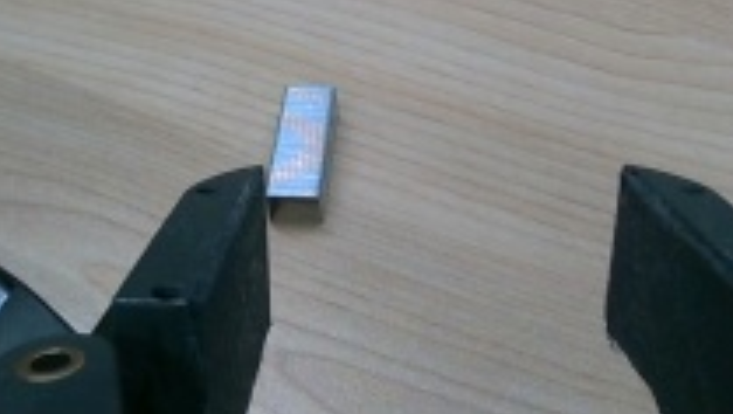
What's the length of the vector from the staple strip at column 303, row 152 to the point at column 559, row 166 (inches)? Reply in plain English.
The real-world distance between the staple strip at column 303, row 152 and the point at column 559, row 166 is approximately 2.4 inches.
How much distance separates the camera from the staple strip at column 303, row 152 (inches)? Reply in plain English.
The estimated depth of the staple strip at column 303, row 152 from the camera is 6.9 inches.
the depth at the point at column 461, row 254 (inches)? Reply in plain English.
From where the picture was taken, the point at column 461, row 254 is about 6.7 inches away.
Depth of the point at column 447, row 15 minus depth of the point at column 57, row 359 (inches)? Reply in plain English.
Depth-wise, the point at column 447, row 15 exceeds the point at column 57, row 359 by 5.8 inches.
